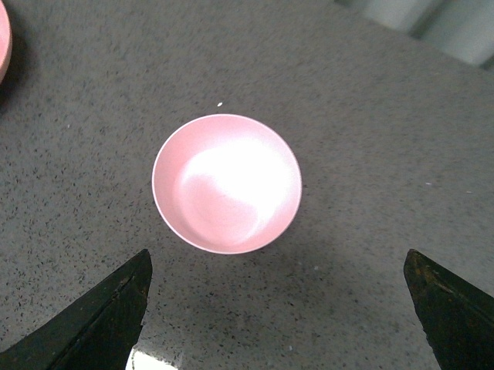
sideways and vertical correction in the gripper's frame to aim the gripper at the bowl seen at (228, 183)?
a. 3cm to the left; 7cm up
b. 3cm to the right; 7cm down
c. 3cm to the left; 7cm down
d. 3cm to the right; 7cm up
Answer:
c
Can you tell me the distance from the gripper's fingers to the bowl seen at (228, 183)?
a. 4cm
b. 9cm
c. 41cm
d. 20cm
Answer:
d
